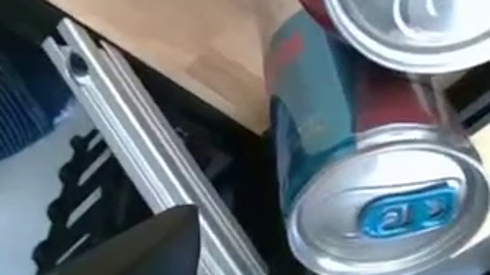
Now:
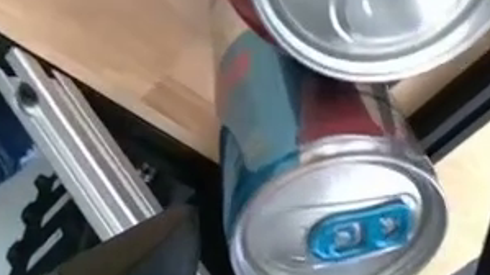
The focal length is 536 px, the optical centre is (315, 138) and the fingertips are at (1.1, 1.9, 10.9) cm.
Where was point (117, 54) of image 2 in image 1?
[163, 27]
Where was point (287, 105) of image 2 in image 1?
[341, 91]
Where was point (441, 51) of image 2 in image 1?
out of view
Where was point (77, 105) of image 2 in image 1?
[124, 75]
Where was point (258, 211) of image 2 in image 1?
[314, 193]
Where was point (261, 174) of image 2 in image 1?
[318, 158]
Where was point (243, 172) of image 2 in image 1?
[299, 154]
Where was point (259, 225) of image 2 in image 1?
[314, 205]
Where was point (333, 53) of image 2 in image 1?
[392, 45]
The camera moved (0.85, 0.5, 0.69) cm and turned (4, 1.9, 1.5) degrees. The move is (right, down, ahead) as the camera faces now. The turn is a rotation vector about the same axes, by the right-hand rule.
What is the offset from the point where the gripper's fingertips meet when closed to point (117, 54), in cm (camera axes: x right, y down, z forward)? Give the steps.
Same point in image 1: (163, 27)
Lens distortion: small
With the camera's turn undone = (163, 27) rotated by (-4, -1.9, -1.5) degrees = (143, 69)
Disparity in x = 143 − 117 = 26 px
Pixels from centre = 143 − 315 = -172 px
Depth = (focal length × move right − pixels from centre × move ahead) / disparity = (536 × 0.85 − (-172) × 0.69) / 26 = (455.6 − (-118.68)) / 26 = 574.28 / 26 = 22.1 cm
Right of the camera = (x − centre x) × depth / focal length = (117 − 315) × 22.1 / 536 = -8.2 cm
Down from the camera = (y − centre y) × depth / focal length = (54 − 138) × 22.1 / 536 = -3.5 cm
From the fingertips = (right, down, depth) − fingertips = (-8.2, -3.5, 22.1) − (1.1, 1.9, 10.9) = (-9.3, -5.4, 11.2) cm
Between the fingers? no
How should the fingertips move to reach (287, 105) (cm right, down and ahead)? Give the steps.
Same point in image 1: (341, 91)
Lens distortion: small
With the camera's turn undone = (341, 91) rotated by (-4, -1.9, -1.5) degrees = (322, 128)
Disparity in x = 322 − 287 = 35 px
Pixels from centre = 322 − 315 = 7 px
Depth = (focal length × move right − pixels from centre × move ahead) / disparity = (536 × 0.85 − 7 × 0.69) / 35 = (455.6 − 4.83) / 35 = 450.77 / 35 = 12.9 cm
Right of the camera = (x − centre x) × depth / focal length = (287 − 315) × 12.9 / 536 = -0.7 cm
Down from the camera = (y − centre y) × depth / focal length = (105 − 138) × 12.9 / 536 = -0.8 cm
From the fingertips = (right, down, depth) − fingertips = (-0.7, -0.8, 12.9) − (1.1, 1.9, 10.9) = (-1.8, -2.7, 2.0) cm
Between the fingers? no
